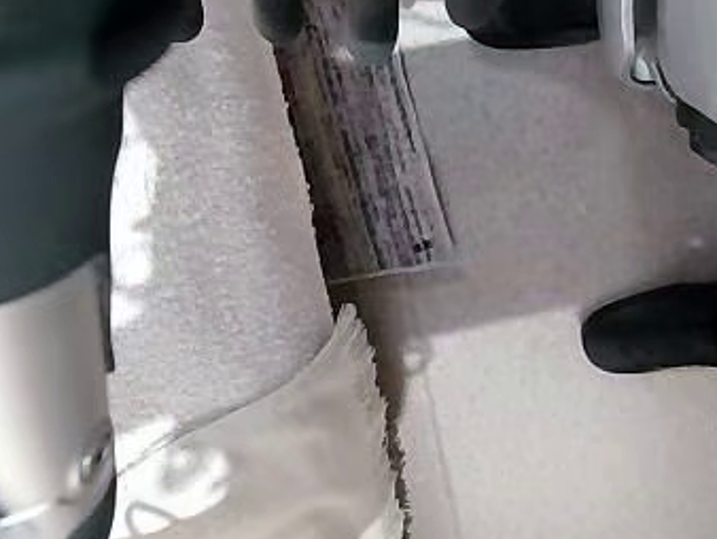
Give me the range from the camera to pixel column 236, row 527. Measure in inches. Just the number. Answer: 18.4
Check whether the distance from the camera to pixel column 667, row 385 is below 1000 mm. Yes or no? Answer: yes
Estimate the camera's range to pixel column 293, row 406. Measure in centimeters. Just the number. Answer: 47.1
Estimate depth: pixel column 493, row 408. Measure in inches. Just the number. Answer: 27.7
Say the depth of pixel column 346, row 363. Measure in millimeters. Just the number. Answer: 515
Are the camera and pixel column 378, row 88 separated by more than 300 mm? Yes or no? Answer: yes
